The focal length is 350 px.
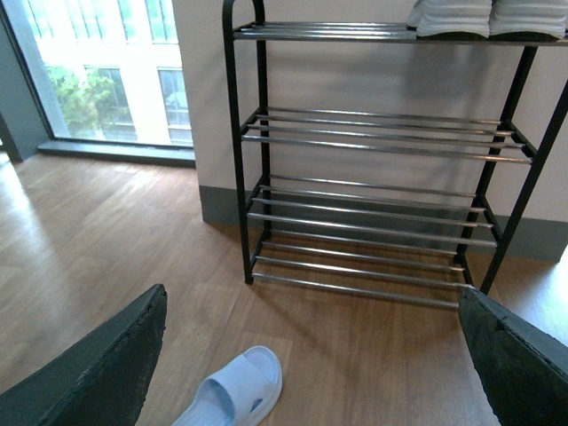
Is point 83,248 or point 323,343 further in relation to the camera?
point 83,248

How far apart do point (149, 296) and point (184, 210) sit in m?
1.108

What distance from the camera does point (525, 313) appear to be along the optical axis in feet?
2.541

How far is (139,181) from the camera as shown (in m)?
1.331

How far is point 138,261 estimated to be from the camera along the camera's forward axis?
95.1 cm

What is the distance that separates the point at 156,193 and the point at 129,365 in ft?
4.115

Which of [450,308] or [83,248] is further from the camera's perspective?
[83,248]

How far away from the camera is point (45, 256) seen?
977 mm

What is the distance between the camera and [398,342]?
2.374 ft

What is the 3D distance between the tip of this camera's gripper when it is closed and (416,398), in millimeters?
645

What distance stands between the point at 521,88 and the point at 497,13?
26.7 cm

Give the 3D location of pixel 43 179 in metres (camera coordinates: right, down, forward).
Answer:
(-0.938, -0.146, 1.361)

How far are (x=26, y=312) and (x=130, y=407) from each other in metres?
0.945

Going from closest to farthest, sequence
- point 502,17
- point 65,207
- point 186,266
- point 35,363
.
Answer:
point 502,17, point 35,363, point 186,266, point 65,207

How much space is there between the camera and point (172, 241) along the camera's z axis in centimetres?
102.2

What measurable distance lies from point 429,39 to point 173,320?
713mm

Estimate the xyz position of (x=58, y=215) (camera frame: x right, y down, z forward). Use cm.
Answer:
(-74.6, -0.7, 115.6)

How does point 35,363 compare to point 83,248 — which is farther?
point 83,248

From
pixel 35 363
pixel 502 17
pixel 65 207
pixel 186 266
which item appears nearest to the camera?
pixel 502 17

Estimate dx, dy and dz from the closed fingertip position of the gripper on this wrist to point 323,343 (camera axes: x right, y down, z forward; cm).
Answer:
(7.3, 23.6, 62.6)

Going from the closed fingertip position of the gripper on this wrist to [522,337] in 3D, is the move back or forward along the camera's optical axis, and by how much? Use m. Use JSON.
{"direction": "back", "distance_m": 0.024}

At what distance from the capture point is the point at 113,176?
1.369 m

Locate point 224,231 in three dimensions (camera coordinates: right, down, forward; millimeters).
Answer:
(-179, 41, 1054)

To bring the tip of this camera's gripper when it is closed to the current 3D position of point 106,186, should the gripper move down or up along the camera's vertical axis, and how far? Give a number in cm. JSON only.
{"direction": "up", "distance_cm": 13.6}

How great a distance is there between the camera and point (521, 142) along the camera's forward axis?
587 mm

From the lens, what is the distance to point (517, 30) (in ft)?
1.472

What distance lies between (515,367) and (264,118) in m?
0.711
